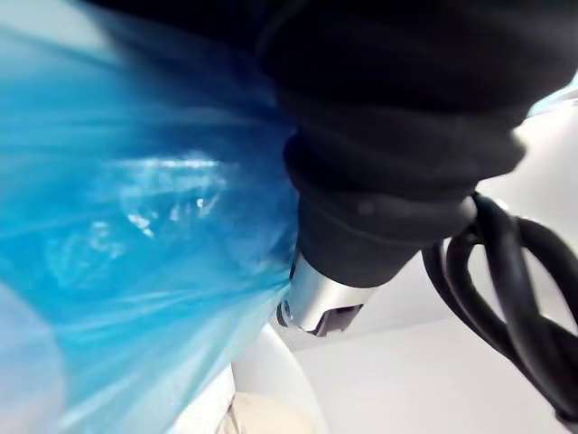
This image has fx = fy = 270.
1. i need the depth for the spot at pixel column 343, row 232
Around 9.1cm.
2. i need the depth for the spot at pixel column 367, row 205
Around 7.4cm.
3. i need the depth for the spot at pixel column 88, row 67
Around 11.4cm.
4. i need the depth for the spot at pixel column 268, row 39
Around 6.1cm.
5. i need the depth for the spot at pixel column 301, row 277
Around 15.6cm.
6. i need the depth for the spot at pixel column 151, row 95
Around 12.8cm.
